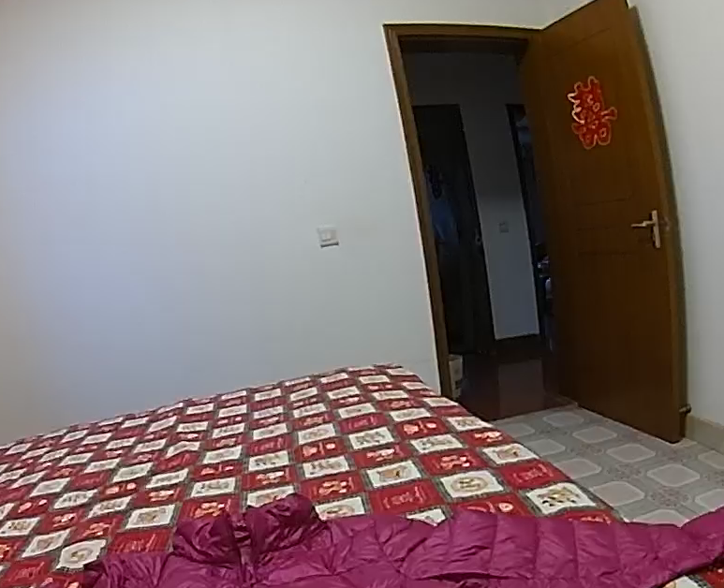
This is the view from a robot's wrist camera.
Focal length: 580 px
- Tell me the distance from the camera to the spot at [185, 426]. Answer in a sentence.
- The range from the camera to the spot at [185, 426] is 136 cm.
- Tell me the distance from the viewpoint to the spot at [81, 397]. Answer in a sentence.
- In this image, the depth of the spot at [81, 397] is roughly 235 cm.
- Measure the straight-line distance from the spot at [578, 378] to the spot at [169, 171]. Answer in a sentence.
- Taking depth into account, the spot at [578, 378] and the spot at [169, 171] are 233 cm apart.
